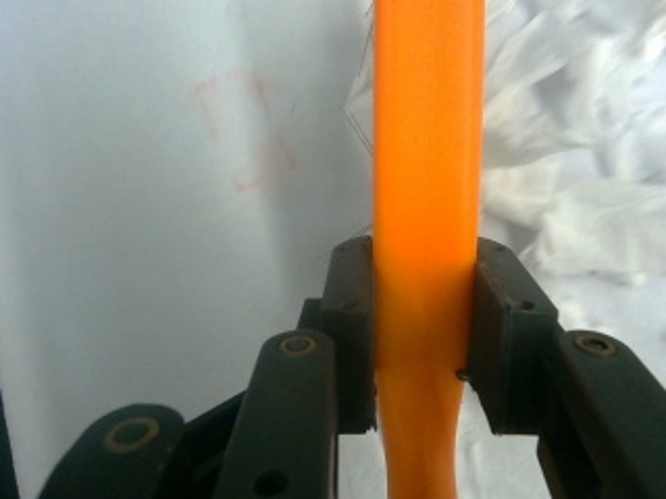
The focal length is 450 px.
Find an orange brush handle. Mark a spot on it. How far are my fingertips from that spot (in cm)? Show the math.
Where the fingertips would meet: pixel (413, 275), depth ≈ 11.2 cm
Orange brush handle: pixel (429, 32), depth ≈ 8.3 cm
Forward = object depth - fingertip depth = 8.3 - 11.2 = -2.9 cm
Right of the fingertips ≈ 0.1 cm
Down from the fingertips ≈ -4.7 cm
Total distance = √(forward² + right² + down²) = √((-2.9)² + 0.1² + (-4.7)²) = 5.5 cm
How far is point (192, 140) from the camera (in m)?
0.172
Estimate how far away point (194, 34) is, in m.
0.177
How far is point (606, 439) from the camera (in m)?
0.054
